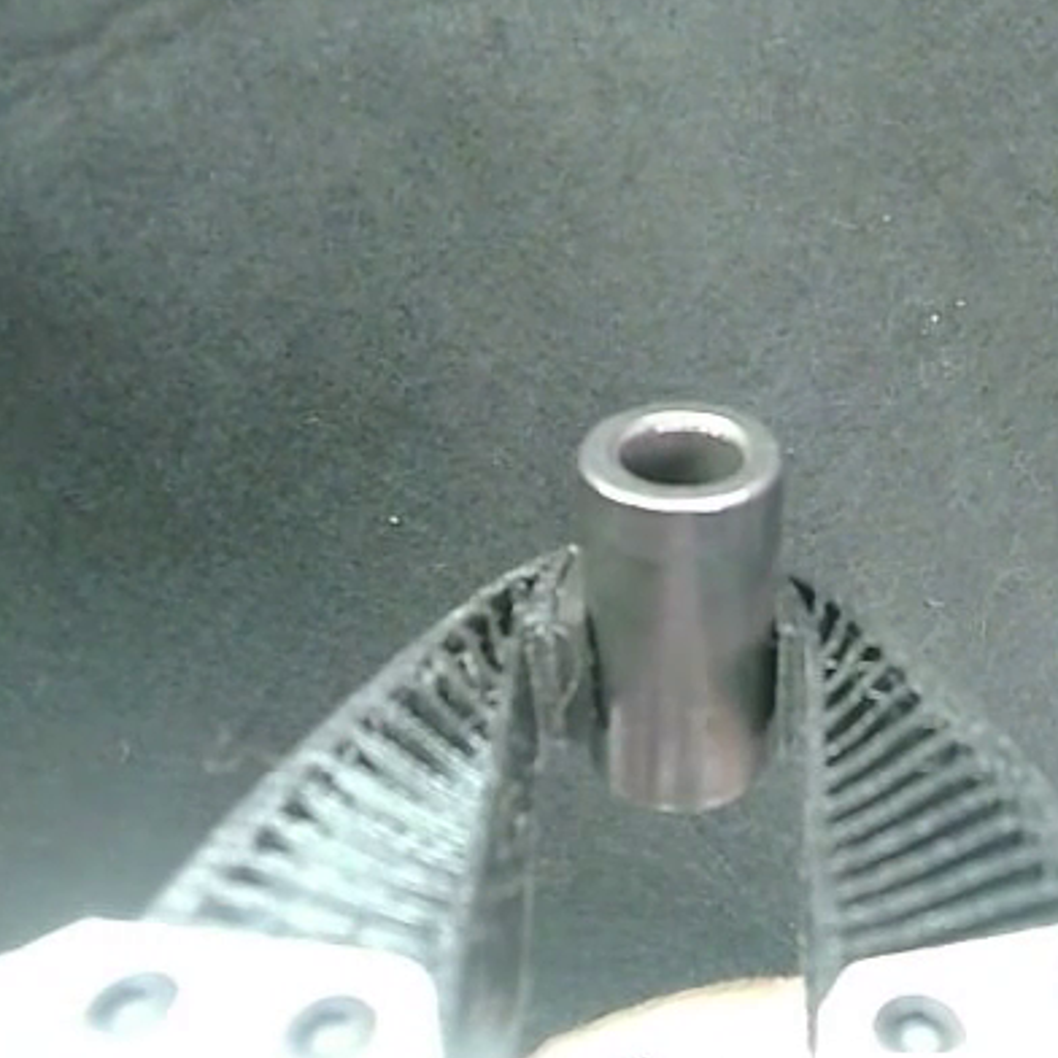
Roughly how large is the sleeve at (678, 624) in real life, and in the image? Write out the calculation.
Physical span ≈ 4.3 cm
Edges: (678, 403), (678, 811)
Apparent span = 811 - 403 = 408 px
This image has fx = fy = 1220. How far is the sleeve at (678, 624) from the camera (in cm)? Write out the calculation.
Distance = focal length × physical span / apparent span = 1220 × 4.3 / 408 = 12.9 cm
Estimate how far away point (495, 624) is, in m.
0.12
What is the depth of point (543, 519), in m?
0.23
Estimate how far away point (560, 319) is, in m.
0.23
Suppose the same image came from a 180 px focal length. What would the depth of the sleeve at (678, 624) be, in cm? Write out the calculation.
Distance = focal length × physical span / apparent span = 180 × 4.3 / 408 = 1.9 cm
